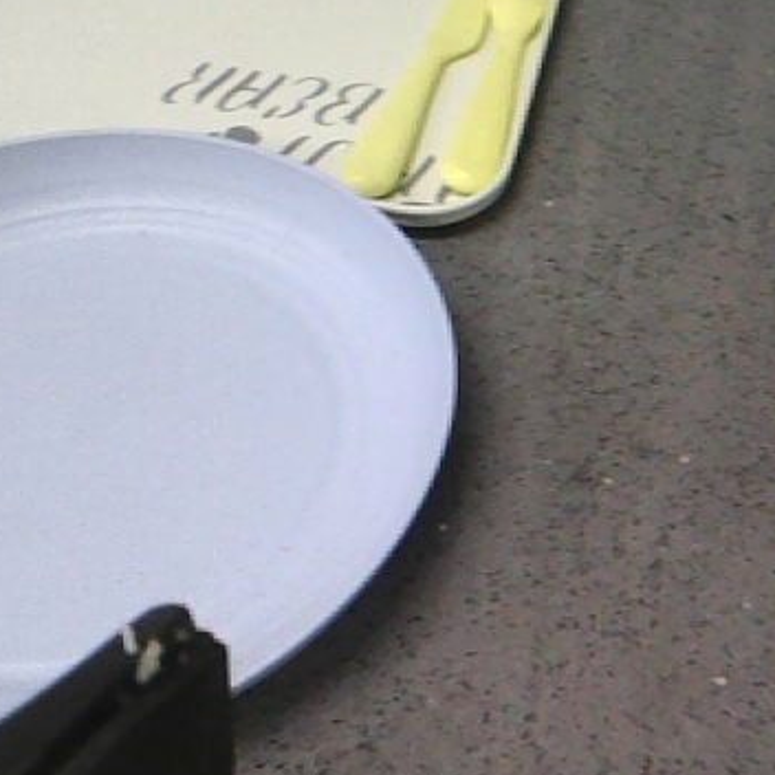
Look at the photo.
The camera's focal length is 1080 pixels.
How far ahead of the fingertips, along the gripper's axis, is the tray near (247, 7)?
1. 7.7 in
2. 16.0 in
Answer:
2. 16.0 in
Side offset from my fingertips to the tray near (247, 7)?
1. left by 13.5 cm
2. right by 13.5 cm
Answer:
1. left by 13.5 cm
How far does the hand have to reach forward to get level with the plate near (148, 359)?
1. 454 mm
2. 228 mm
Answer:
2. 228 mm
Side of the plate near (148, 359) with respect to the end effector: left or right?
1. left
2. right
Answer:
1. left
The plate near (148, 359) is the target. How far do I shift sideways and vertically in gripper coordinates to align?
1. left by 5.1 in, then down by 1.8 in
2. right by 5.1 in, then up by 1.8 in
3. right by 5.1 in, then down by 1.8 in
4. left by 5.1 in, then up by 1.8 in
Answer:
1. left by 5.1 in, then down by 1.8 in
